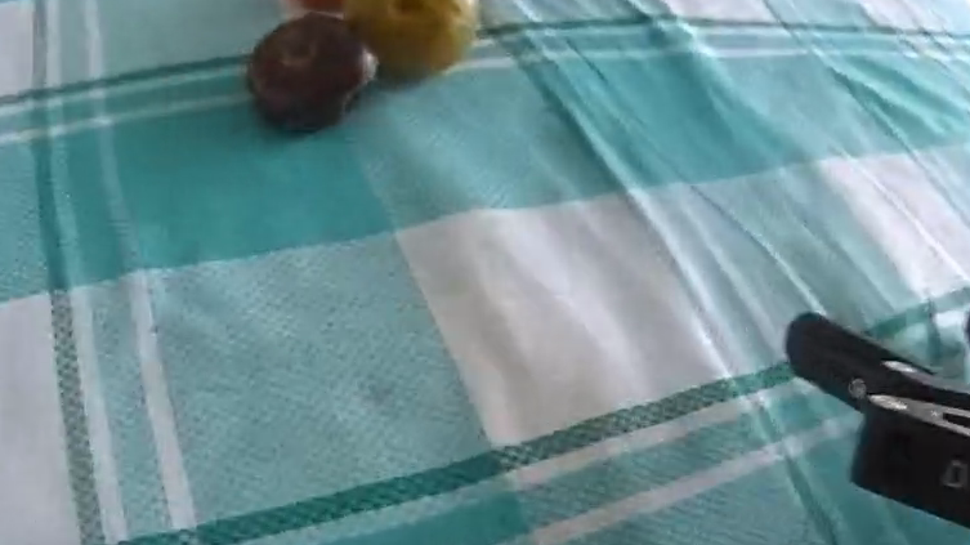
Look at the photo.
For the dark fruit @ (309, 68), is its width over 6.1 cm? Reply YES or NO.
NO
